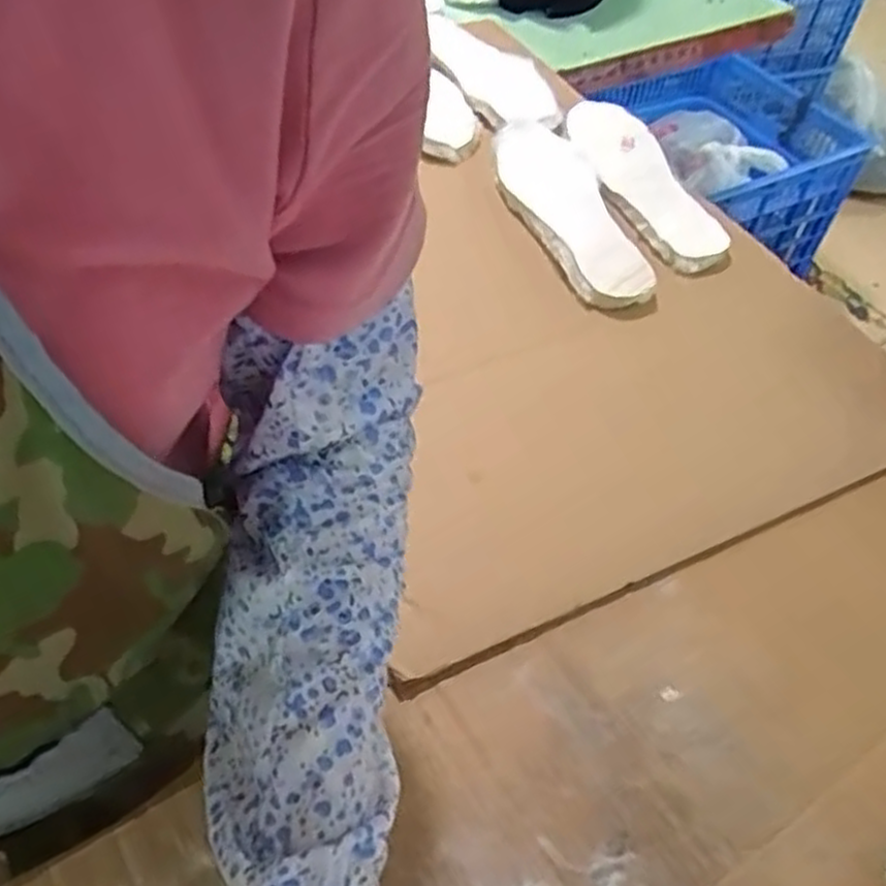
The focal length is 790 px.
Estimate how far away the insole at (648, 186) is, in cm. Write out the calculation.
Endpoints: (580, 101), (707, 269)
Actual span ≈ 21.4 cm
Apparent span = sqrt((707 - 580)^2 + (269 - 101)^2) = 211 px
Distance = focal length * actual span / apparent span = 790 * 21.4 / 211 = 80.1 cm
